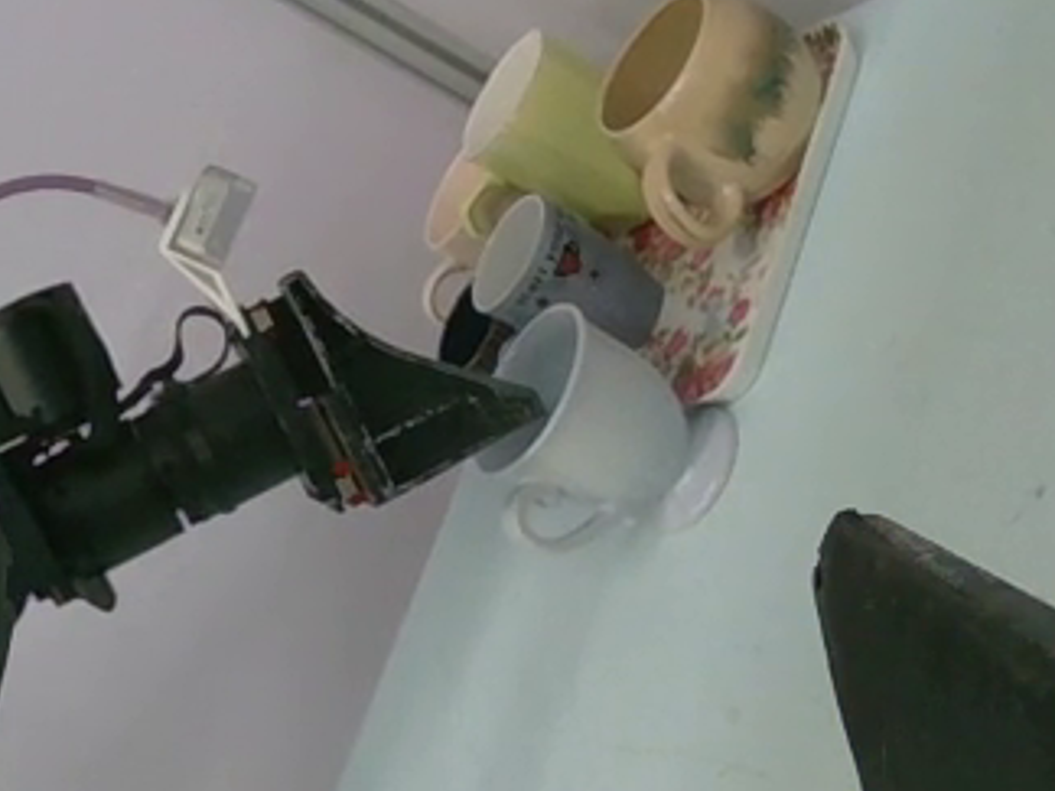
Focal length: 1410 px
Q1. Sweeping the tan cup at pixel x=708, y=99 away from the mug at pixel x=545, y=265 means moving it which way in the image, left or right?
1) left 2) right
A1. 2)

Q2. Is the left half of the image free of the tan cup at pixel x=708, y=99?
1) no 2) yes
A2. 2)

Q3. If y increases upward from the bottom of the image, is the y of the mug minus the y of the white cup at pixel x=623, y=460 negative or positive?
1) positive 2) negative
A3. 1)

